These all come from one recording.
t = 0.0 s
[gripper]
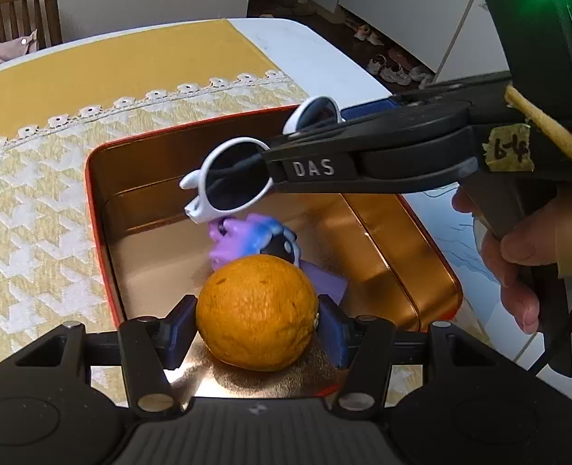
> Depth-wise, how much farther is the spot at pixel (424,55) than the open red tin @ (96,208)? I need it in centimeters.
159 centimetres
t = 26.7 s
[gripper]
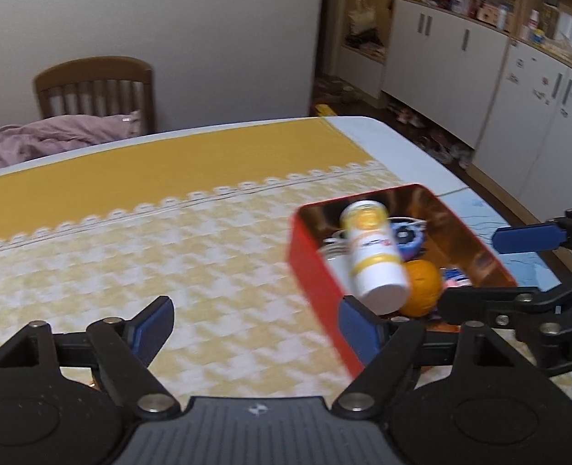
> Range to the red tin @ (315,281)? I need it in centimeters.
31 centimetres
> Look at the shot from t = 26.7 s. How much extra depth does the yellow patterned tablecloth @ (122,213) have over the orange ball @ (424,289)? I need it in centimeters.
11 centimetres
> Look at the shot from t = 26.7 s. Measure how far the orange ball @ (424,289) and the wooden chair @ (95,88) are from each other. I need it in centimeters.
111 centimetres
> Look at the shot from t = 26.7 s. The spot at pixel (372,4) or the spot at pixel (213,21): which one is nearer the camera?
the spot at pixel (213,21)
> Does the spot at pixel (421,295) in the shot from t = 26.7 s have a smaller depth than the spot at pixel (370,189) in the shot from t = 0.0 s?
no
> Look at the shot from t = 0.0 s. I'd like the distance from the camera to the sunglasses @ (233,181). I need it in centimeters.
18 centimetres
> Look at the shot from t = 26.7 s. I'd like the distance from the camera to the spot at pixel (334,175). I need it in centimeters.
50 centimetres
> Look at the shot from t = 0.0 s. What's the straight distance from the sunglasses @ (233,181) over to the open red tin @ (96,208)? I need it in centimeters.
8 centimetres
